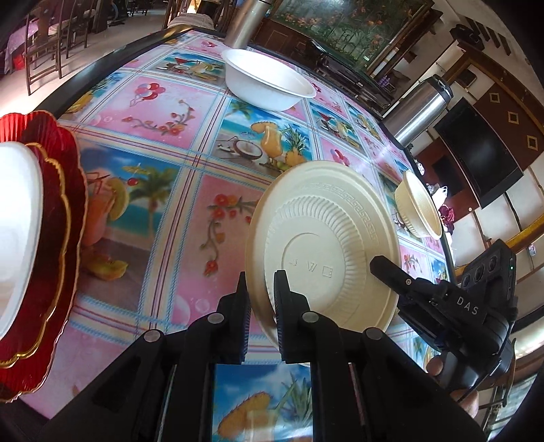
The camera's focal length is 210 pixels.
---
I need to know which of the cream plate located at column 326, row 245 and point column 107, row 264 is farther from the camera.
the cream plate located at column 326, row 245

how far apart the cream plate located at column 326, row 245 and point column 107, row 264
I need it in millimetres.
181 mm

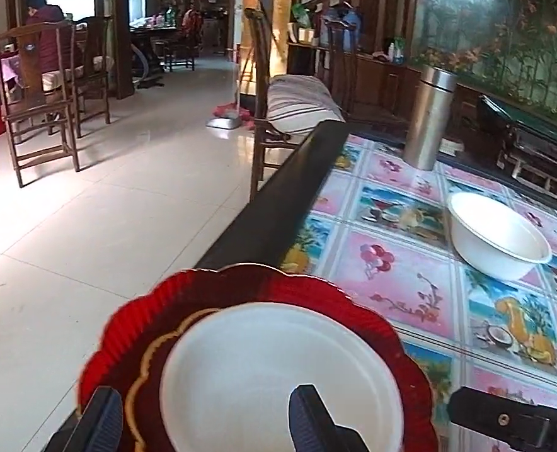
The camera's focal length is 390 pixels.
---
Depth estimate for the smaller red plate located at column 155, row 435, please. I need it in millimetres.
171 mm

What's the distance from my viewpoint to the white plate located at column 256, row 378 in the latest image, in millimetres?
205 mm

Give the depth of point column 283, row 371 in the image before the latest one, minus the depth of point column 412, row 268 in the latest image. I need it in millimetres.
-277 mm

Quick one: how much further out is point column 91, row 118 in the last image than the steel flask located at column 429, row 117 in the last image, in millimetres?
2582 mm

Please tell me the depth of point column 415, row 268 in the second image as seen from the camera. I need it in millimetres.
403 mm

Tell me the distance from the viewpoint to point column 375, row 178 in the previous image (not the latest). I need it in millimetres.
334 mm

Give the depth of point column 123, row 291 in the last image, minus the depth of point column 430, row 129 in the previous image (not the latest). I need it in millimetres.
-543 mm

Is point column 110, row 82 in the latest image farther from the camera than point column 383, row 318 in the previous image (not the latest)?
yes

